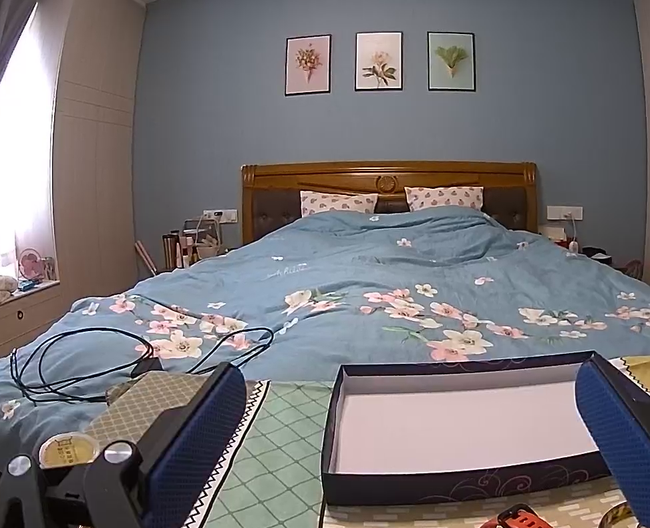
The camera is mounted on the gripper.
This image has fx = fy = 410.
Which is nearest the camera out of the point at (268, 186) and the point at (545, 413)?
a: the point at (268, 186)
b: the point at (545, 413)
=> b: the point at (545, 413)
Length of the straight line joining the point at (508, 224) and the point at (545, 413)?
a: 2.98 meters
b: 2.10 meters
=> b: 2.10 meters
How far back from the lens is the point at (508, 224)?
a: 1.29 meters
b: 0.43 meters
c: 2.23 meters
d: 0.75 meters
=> c: 2.23 meters
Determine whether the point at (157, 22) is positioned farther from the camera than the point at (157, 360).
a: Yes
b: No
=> a: Yes
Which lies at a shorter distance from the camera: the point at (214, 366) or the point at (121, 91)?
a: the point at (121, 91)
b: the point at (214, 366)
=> b: the point at (214, 366)
